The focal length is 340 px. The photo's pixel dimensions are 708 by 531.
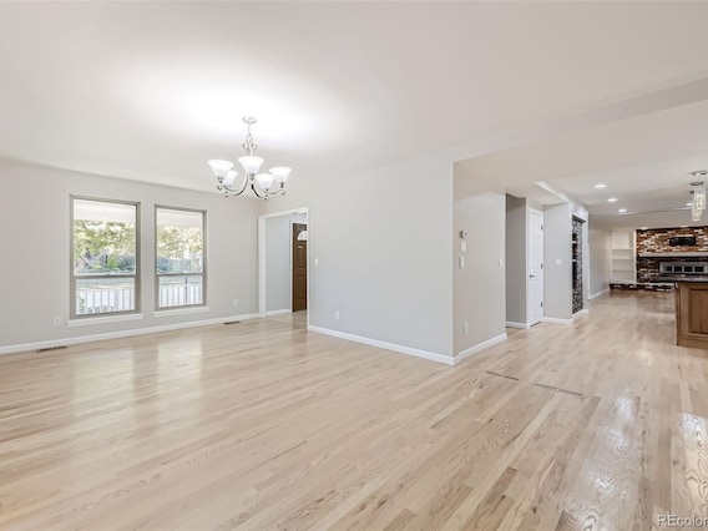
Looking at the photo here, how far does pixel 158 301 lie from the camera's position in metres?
5.83

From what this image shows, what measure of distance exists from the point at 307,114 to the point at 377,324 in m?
2.95

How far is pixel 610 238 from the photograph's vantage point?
42.9ft

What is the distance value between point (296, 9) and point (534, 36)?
53.9 inches

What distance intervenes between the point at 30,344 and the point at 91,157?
271cm

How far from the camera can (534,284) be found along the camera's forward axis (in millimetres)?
6457

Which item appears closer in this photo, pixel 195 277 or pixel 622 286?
pixel 195 277

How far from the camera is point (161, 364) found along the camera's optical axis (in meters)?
3.90

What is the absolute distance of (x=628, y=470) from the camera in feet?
6.68

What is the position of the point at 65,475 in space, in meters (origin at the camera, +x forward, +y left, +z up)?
(1.87, 1.65, -1.20)

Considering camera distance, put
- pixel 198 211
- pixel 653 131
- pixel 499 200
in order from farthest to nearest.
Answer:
pixel 198 211, pixel 499 200, pixel 653 131

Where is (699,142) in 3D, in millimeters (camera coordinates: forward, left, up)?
(3342, -3230, 1152)

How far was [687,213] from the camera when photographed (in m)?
9.22

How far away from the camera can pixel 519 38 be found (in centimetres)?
203

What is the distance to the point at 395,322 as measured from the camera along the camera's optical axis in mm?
4593

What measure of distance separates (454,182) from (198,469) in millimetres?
3603

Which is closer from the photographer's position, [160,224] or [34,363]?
[34,363]

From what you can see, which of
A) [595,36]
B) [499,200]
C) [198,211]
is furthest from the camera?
[198,211]

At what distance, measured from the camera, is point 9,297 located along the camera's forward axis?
4.33 m

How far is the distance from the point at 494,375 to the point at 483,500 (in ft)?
6.77

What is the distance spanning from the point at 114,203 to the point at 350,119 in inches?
176

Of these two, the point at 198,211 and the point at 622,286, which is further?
the point at 622,286

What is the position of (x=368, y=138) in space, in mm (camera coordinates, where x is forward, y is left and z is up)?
(3643, -144, 1352)
